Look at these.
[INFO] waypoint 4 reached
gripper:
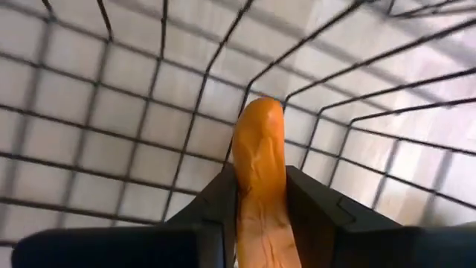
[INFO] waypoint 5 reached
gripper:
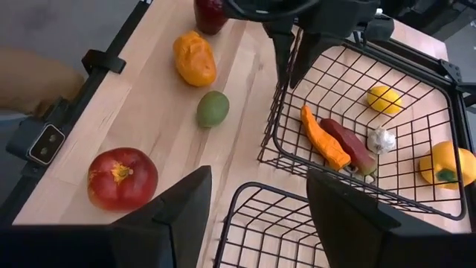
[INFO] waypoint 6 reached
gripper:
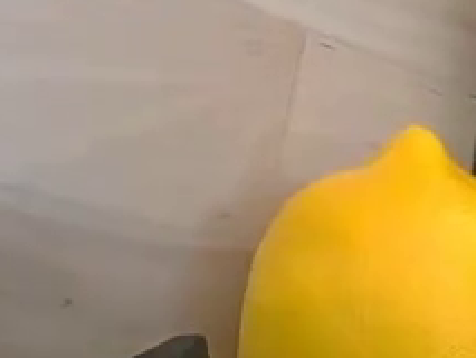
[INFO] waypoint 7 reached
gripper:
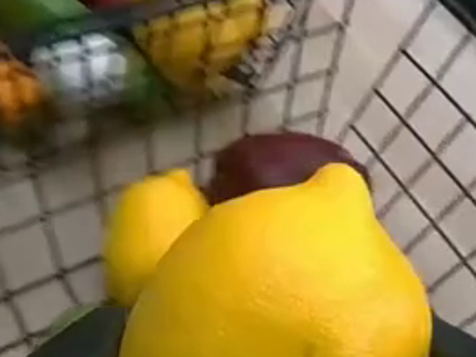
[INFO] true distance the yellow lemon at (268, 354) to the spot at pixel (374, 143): 0.340m
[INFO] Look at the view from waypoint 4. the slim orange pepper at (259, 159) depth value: 0.085m
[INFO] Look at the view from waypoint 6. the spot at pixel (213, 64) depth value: 0.154m
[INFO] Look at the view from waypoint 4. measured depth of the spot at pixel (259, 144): 0.085m
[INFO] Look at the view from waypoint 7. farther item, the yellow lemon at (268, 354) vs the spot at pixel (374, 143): the spot at pixel (374, 143)
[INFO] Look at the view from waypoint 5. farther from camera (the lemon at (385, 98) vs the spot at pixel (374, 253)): the lemon at (385, 98)
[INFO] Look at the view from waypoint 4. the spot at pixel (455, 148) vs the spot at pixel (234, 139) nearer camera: the spot at pixel (234, 139)
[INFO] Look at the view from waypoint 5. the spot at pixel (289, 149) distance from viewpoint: 0.420m
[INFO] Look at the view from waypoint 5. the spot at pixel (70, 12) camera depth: 1.337m
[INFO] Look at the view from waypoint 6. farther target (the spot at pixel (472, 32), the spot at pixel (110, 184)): the spot at pixel (472, 32)
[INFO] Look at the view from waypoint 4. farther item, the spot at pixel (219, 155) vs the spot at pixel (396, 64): the spot at pixel (396, 64)
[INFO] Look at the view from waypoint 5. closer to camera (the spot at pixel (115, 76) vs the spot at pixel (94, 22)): the spot at pixel (115, 76)
